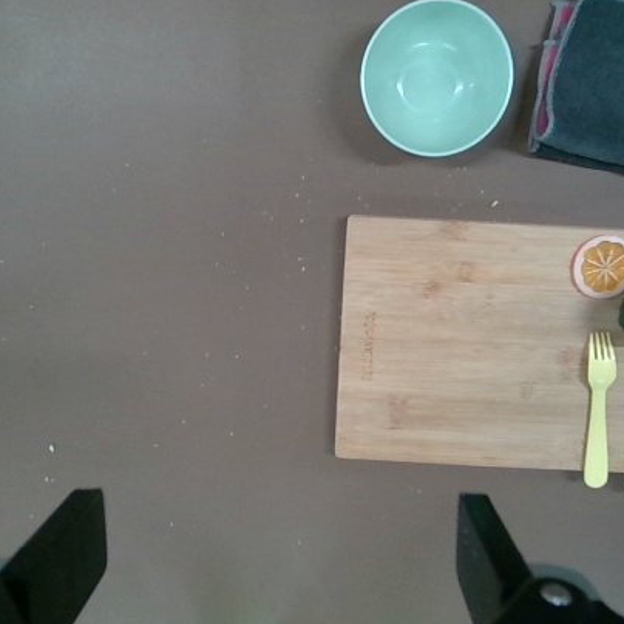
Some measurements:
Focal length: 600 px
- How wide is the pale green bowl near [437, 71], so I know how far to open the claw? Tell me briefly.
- The pale green bowl near [437, 71]: about 0.12 m.
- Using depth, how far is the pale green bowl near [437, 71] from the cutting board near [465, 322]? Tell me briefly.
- I get 0.22 m.
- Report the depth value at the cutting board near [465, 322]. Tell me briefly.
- 0.55 m.
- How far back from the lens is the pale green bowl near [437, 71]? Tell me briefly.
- Somewhere near 0.50 m.
